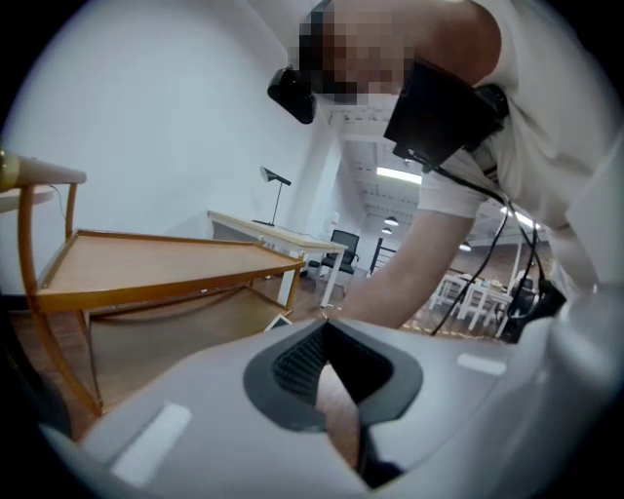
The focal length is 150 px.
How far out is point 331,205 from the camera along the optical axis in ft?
10.40

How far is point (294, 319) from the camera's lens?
1.20m

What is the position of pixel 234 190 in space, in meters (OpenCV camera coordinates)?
(-0.717, -0.517, 1.169)

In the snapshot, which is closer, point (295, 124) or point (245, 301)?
point (245, 301)

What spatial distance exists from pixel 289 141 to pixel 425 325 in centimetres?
287.7

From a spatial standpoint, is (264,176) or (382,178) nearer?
(264,176)

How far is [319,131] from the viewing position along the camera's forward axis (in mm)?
1893

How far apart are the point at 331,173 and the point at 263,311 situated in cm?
227.4

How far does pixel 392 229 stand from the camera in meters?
4.70

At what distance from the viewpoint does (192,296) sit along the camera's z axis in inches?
17.09

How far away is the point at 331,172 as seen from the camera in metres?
2.20

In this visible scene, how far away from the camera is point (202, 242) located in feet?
1.31

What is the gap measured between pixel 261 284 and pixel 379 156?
3458 millimetres

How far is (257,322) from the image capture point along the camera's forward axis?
0.45 metres

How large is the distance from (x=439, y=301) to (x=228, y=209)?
4.17 metres

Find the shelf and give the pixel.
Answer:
(146, 263)

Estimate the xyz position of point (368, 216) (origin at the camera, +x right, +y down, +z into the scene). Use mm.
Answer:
(1888, -1113, 4976)

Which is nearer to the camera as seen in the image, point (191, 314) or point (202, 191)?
point (191, 314)
